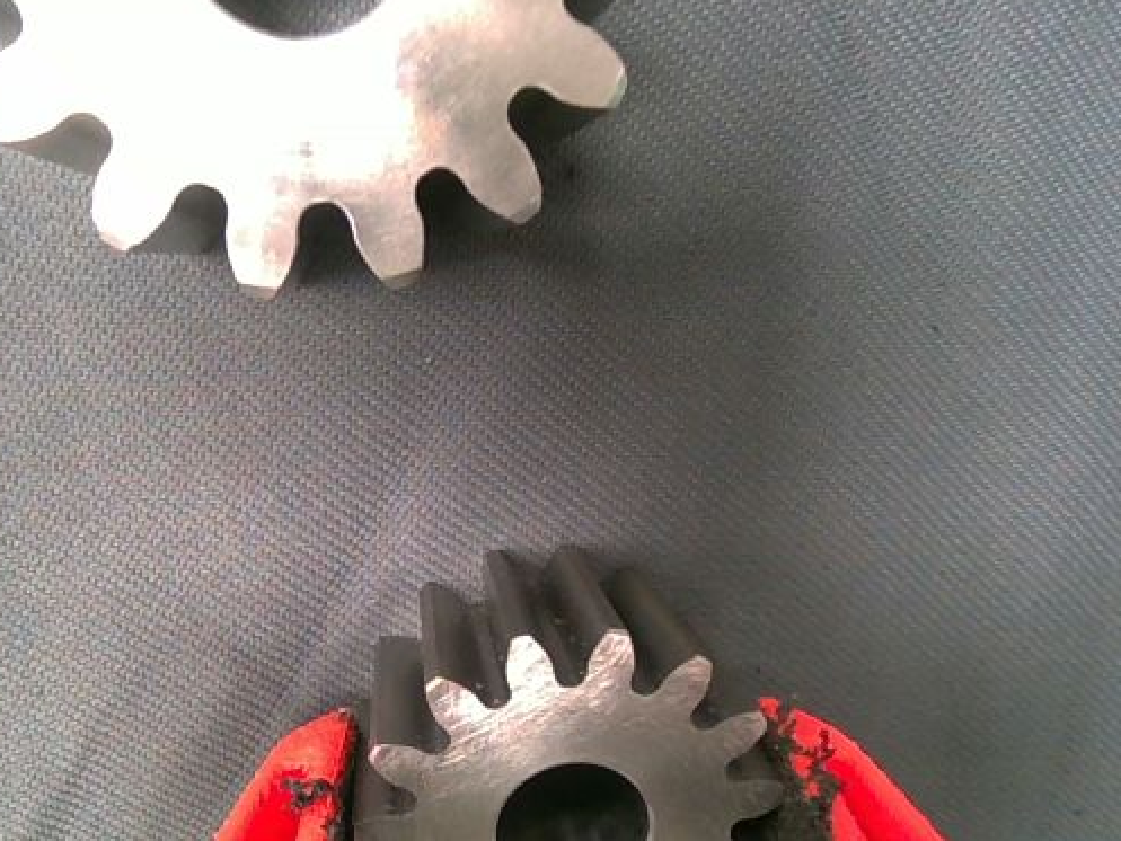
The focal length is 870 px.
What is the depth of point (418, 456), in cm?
9.7
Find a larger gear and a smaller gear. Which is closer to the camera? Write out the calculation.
Larger gear: pixel (303, 102), depth ≈ 6.0 cm
Smaller gear: pixel (562, 821), depth ≈ 8.8 cm
Comparison: 6.0 < 8.8
Closer to the camera: larger gear
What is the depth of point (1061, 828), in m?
0.12
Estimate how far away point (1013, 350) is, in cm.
10.2
